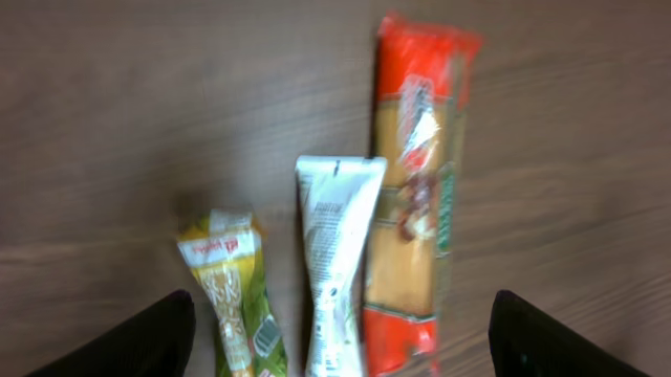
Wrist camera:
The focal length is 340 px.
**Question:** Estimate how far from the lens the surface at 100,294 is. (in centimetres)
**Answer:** About 25.6cm

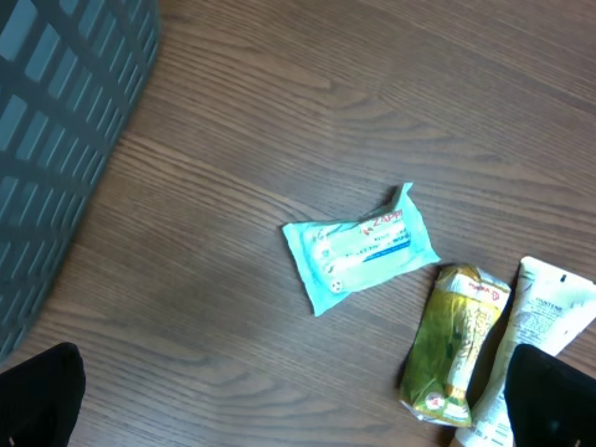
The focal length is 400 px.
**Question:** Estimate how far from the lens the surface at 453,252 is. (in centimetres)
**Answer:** About 39.4cm

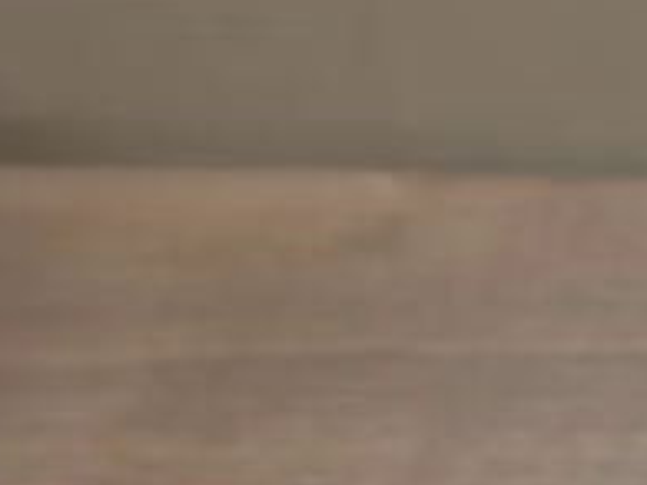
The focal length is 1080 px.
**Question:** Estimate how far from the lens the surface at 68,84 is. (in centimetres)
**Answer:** About 65.1cm

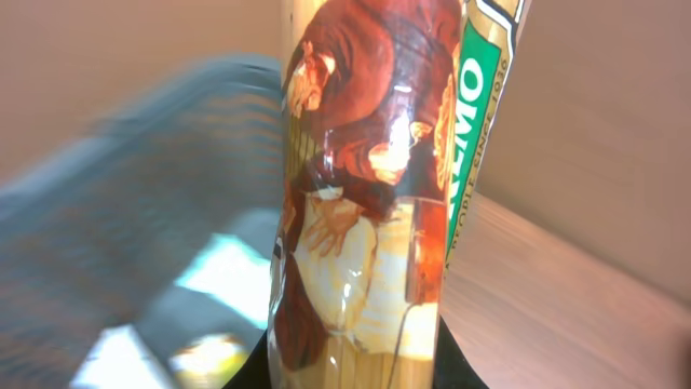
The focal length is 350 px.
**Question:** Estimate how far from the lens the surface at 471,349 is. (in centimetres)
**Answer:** About 49.3cm

